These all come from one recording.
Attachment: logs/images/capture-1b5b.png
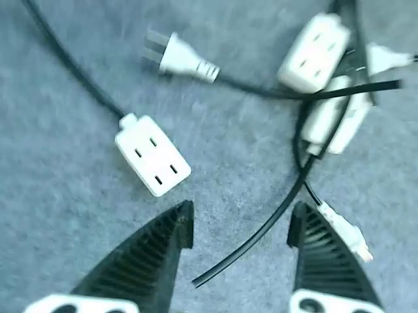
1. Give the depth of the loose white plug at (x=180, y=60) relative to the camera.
Roughly 7.9 inches from the viewpoint.
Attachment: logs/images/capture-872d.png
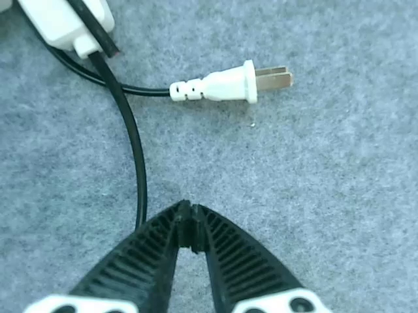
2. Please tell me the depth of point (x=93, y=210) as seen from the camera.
Point (x=93, y=210) sits about 6.1 inches away.
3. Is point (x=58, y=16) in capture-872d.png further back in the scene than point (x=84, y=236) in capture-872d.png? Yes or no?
No
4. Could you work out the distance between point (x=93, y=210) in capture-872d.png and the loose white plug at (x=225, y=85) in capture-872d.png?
Estimated: 3.7 inches.
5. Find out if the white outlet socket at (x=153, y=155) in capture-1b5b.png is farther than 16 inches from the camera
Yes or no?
No
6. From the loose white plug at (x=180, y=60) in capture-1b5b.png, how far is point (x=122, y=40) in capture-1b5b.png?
I'd say 1.7 inches.
